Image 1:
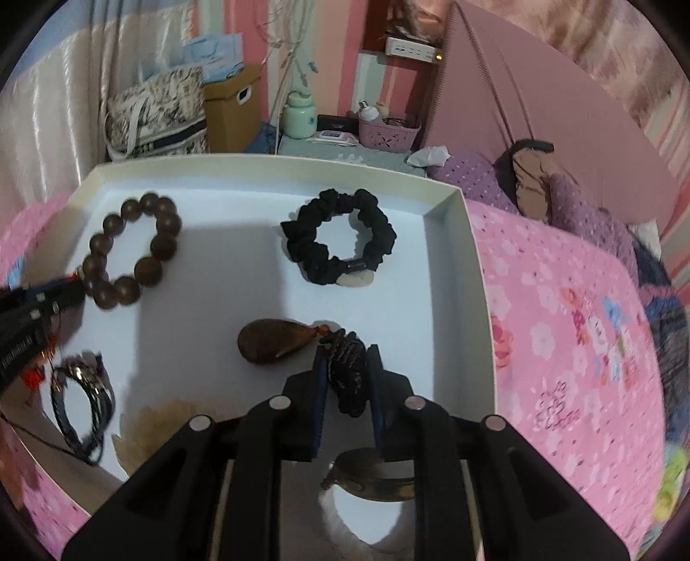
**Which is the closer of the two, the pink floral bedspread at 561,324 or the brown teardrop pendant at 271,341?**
the brown teardrop pendant

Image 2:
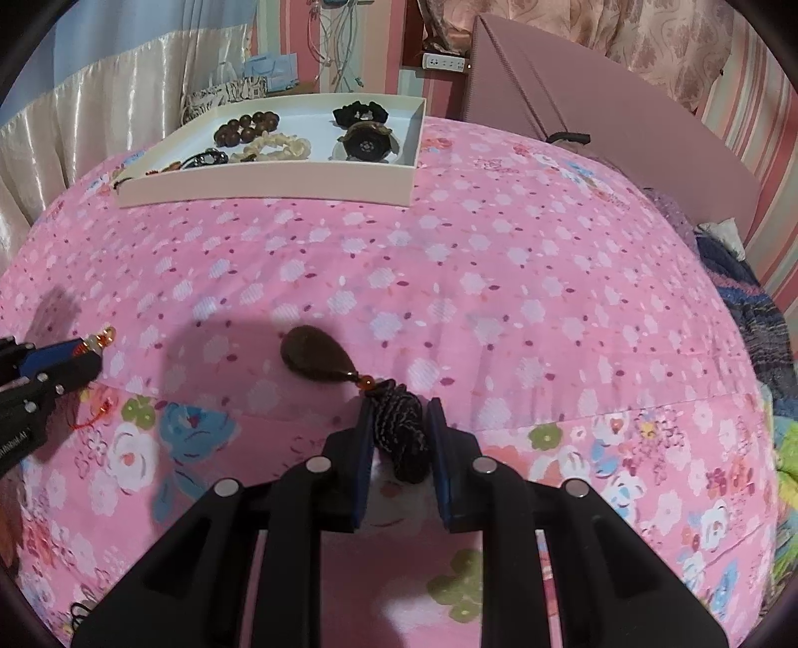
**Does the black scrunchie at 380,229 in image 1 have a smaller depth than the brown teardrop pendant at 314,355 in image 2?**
nope

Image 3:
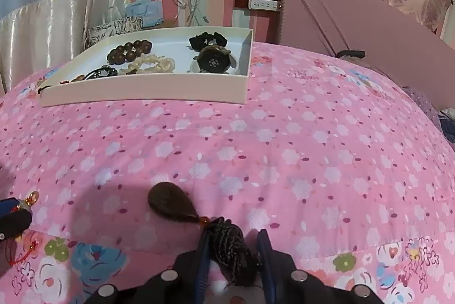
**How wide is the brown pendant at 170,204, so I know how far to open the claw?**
~0.9 inches

